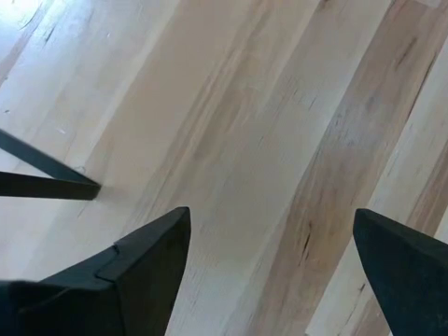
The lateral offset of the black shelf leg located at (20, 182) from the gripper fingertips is 13 centimeters left.
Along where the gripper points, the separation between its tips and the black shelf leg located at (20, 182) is 4 centimeters.
